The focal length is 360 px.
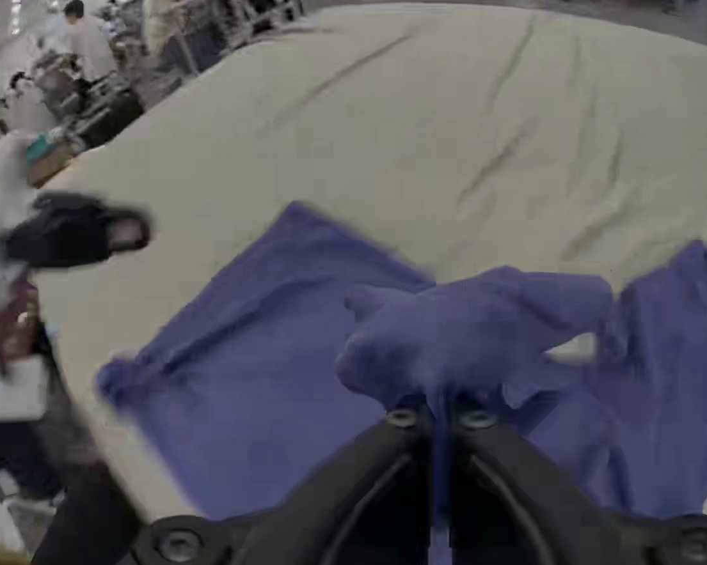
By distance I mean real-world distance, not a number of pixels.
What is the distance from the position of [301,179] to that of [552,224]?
1.159ft

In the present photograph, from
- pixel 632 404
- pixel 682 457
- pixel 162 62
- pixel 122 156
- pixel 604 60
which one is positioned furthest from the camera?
pixel 162 62

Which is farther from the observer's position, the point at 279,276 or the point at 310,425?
the point at 279,276

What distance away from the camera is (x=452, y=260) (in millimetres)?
363

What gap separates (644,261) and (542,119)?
0.29 m

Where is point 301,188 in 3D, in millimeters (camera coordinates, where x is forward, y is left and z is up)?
(509, 78, 132)

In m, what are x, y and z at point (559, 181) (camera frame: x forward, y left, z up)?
(0.382, -0.250, 0.123)

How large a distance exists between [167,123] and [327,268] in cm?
82.1

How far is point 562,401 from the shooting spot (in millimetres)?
230

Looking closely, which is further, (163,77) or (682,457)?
(163,77)

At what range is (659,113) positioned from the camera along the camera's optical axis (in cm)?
40.3

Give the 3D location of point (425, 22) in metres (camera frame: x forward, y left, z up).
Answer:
(0.874, -0.179, 0.768)

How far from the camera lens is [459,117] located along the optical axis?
0.51 meters

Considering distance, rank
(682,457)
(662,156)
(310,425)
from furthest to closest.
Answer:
(662,156) → (310,425) → (682,457)

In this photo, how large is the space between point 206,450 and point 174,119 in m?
0.91

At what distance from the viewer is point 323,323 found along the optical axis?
1.195 feet

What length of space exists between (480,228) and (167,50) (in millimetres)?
2847

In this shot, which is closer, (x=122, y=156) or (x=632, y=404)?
(x=632, y=404)

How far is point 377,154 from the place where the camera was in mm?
506

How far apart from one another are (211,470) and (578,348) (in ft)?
1.08

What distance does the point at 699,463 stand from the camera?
0.13m

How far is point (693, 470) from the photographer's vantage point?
0.430 feet

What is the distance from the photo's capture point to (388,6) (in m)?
1.10
